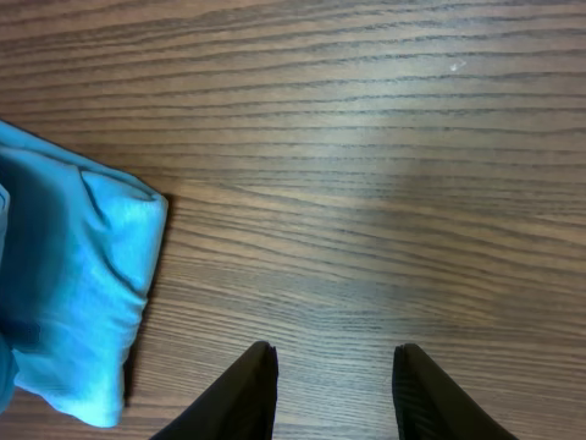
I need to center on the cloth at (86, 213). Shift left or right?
Left
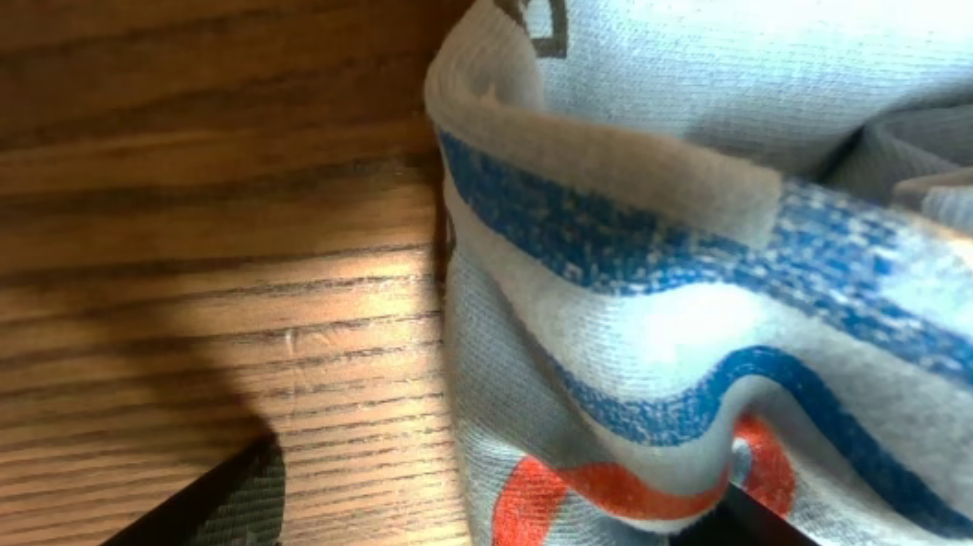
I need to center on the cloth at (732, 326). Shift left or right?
Right
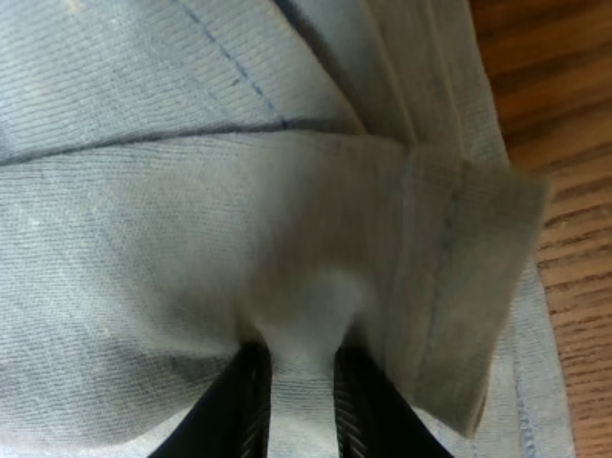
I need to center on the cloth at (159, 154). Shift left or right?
Left
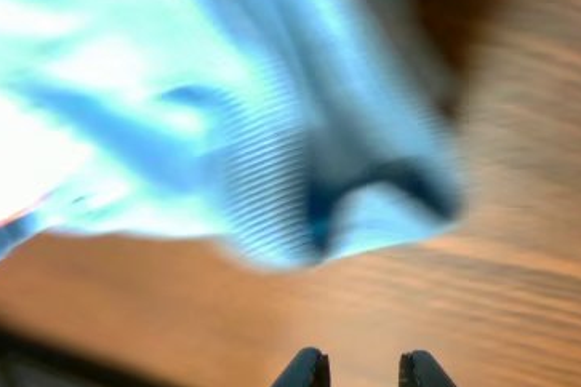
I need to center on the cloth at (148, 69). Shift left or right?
Left
